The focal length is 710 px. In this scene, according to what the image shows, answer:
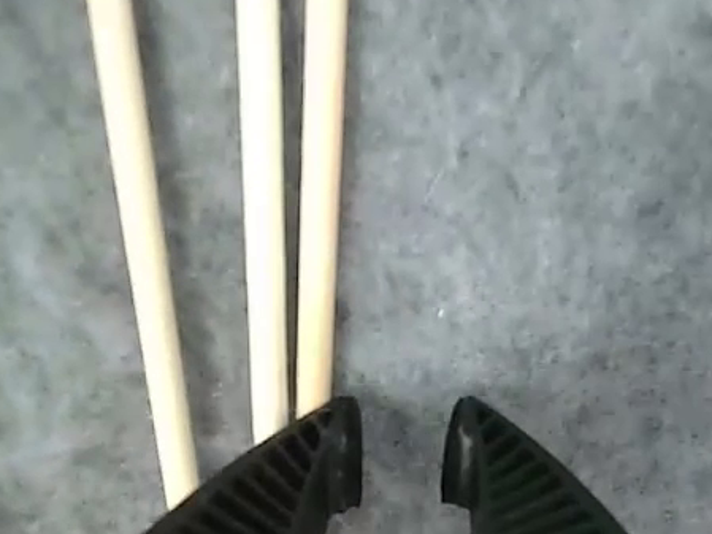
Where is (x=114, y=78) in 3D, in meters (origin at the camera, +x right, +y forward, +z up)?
(-0.033, 0.102, 0.025)

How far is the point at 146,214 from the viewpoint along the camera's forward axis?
0.107 metres

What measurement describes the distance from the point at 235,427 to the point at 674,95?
89mm

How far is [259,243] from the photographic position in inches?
4.30

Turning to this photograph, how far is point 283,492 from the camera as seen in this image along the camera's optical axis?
10.0 centimetres

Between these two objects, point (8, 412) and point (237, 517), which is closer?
point (237, 517)

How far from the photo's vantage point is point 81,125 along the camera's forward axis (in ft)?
0.348

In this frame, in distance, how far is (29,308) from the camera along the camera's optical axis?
11.2 centimetres

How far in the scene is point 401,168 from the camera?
0.365 feet

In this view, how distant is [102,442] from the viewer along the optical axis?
11.9 centimetres

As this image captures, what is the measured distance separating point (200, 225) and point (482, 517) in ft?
0.195

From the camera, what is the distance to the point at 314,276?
0.113 m

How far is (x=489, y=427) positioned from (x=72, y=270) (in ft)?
0.223

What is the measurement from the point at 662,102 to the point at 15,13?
0.310 feet

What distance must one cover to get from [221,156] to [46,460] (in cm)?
5.7

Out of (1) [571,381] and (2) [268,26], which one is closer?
(2) [268,26]

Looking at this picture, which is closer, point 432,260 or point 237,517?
point 237,517

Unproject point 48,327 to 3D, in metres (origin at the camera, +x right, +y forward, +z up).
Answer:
(-0.047, 0.113, -0.009)

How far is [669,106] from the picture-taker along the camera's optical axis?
0.367 ft

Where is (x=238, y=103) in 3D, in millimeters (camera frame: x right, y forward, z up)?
(-17, 107, 23)

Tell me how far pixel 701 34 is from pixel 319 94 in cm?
6.0
